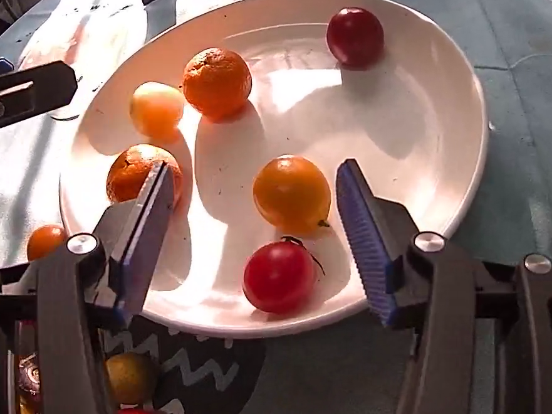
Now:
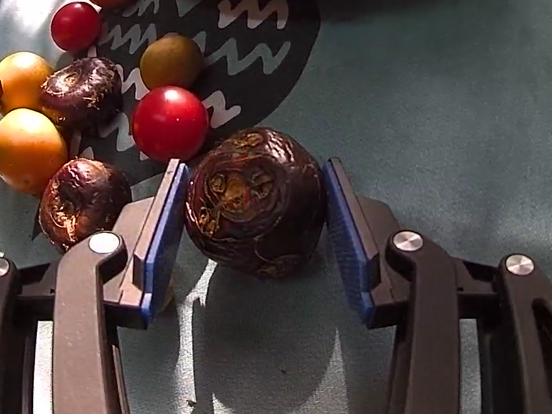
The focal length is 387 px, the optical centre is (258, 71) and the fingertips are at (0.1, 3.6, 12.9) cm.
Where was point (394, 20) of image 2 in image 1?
[340, 339]
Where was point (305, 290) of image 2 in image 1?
out of view
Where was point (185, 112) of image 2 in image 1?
out of view
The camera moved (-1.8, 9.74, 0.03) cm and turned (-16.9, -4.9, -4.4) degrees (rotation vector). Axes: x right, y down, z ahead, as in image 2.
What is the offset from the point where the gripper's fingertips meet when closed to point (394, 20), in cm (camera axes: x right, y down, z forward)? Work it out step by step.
Match in image 1: (340, 339)
Lens distortion: too large to triangulate
Depth by eye ≈ 16.1 cm
Right of the camera ≈ 6.0 cm
Down from the camera ≈ -2.2 cm
From the fingertips = (right, down, depth) − fingertips = (6.0, -2.2, 16.1) − (0.1, 3.6, 12.9) = (5.9, -5.8, 3.2) cm
Would closing now pinch that exact spot? no
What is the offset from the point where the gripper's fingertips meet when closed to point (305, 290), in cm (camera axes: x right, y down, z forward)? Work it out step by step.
Match in image 1: out of view, so can't triangulate
Depth by eye ≈ 11.1 cm
Right of the camera ≈ 1.5 cm
Down from the camera ≈ 7.1 cm
From the fingertips = (right, down, depth) − fingertips = (1.5, 7.1, 11.1) − (0.1, 3.6, 12.9) = (1.4, 3.5, -1.8) cm
Would closing now pinch that exact spot? no
